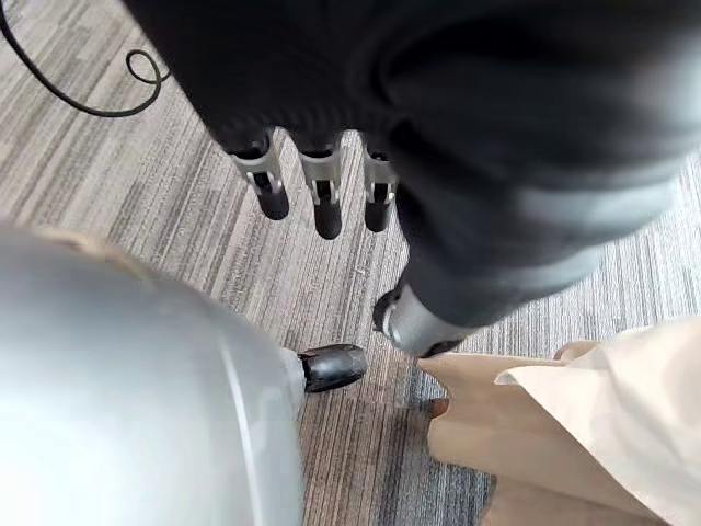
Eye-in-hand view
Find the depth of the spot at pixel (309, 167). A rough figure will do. roughly 151 millimeters
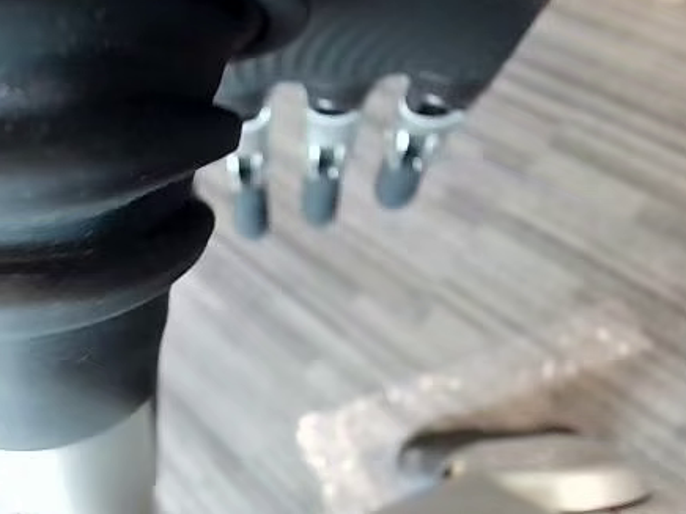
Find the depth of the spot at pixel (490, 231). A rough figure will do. roughly 584 millimeters
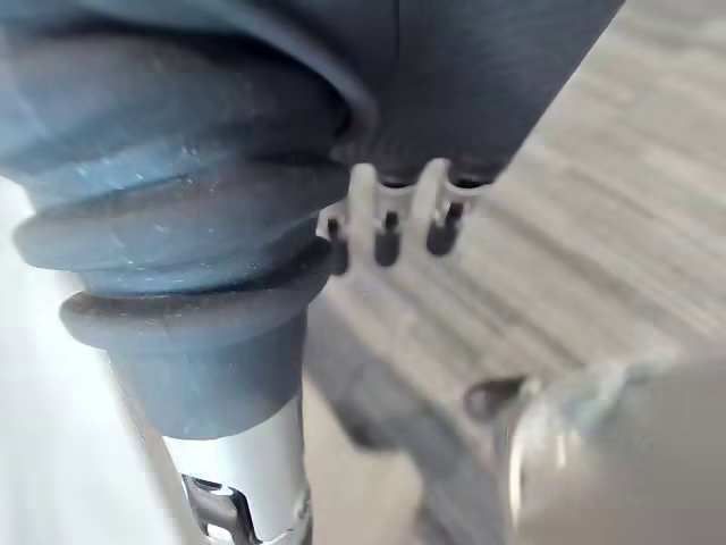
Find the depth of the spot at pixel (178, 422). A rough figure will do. roughly 72 millimeters
